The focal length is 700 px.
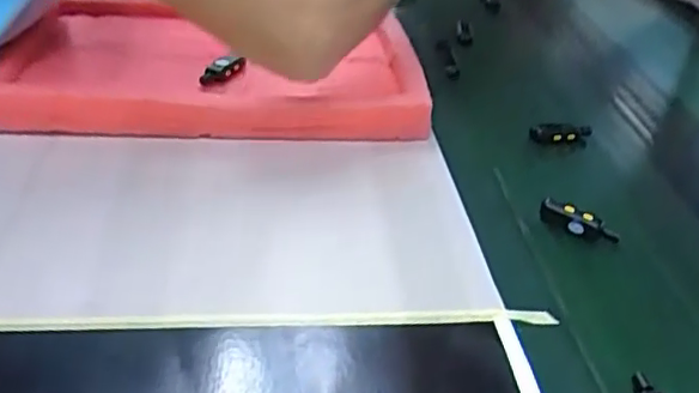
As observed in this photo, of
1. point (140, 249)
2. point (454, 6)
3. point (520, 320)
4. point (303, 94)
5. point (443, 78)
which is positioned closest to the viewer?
point (520, 320)

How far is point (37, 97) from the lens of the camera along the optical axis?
55.1cm

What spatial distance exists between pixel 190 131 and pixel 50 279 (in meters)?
0.20

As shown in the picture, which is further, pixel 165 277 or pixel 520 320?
pixel 165 277

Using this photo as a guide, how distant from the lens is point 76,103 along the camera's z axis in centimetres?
56.7

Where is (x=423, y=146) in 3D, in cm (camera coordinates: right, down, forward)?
(6.0, -4.0, 57.1)

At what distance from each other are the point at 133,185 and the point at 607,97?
4.942ft

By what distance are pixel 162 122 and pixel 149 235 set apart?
0.11 metres

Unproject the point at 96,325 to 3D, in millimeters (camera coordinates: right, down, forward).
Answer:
(-140, 71, 390)

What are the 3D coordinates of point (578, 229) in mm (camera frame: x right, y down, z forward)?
(164, 24, 503)

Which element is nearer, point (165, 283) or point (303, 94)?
point (303, 94)

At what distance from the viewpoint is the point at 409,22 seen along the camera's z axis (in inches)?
32.20

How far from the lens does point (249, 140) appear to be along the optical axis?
1.863ft

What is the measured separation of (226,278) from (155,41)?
0.759ft

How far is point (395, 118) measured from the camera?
0.57 meters

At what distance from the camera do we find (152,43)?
2.161 feet

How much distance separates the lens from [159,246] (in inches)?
24.23

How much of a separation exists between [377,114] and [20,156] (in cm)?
29.3

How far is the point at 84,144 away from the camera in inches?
21.98

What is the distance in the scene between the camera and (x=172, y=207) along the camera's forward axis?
591mm

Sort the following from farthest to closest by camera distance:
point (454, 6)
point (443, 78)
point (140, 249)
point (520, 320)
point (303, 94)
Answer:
point (454, 6) → point (443, 78) → point (140, 249) → point (303, 94) → point (520, 320)

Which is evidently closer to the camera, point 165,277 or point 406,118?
point 406,118

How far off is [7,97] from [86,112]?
0.06 meters
